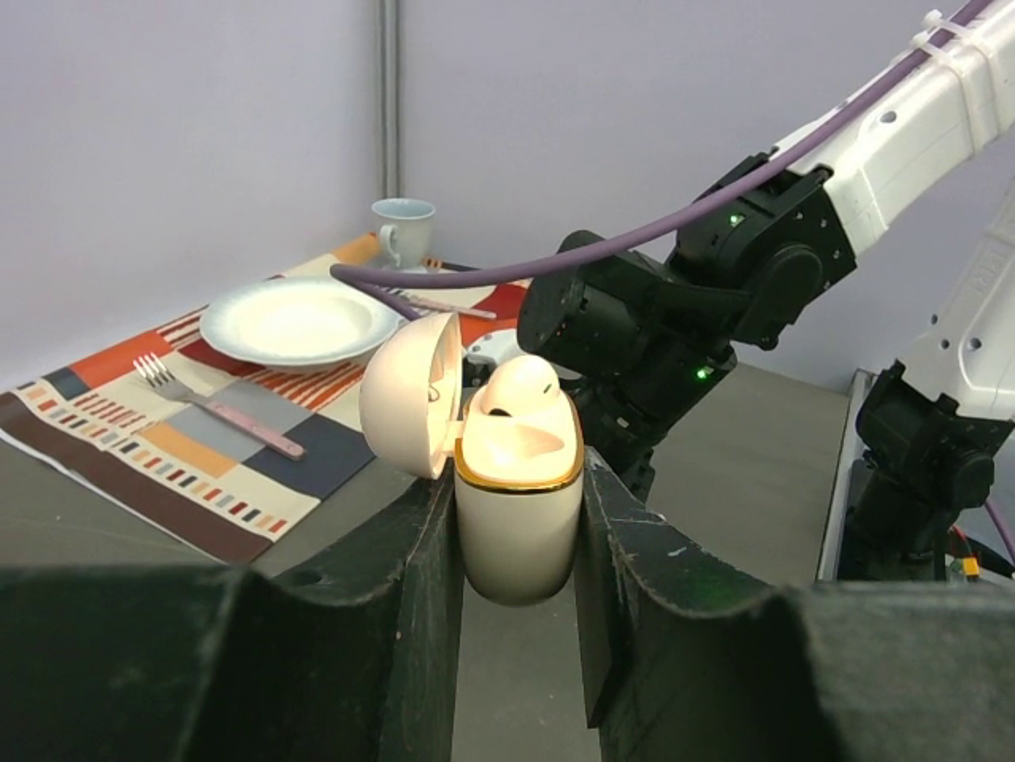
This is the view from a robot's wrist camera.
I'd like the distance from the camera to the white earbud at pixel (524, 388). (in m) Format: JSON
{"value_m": 0.113}
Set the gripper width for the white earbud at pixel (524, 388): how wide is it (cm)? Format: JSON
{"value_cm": 1.4}
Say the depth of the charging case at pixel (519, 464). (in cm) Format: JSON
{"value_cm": 10.0}
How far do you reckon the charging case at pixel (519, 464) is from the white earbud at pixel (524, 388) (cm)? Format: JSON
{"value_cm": 1.7}
